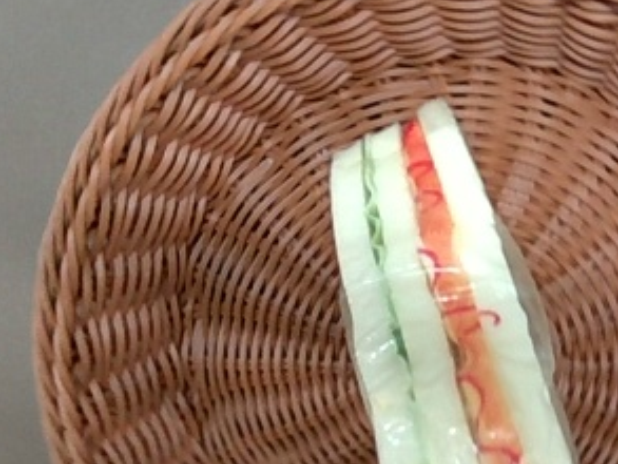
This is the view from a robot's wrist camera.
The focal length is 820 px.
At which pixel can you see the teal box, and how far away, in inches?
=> The camera can't see the teal box from here.
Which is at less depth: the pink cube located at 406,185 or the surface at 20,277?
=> I don't see any pink cube in this image.
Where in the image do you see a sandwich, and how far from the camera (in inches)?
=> 443,346, 8.8 inches
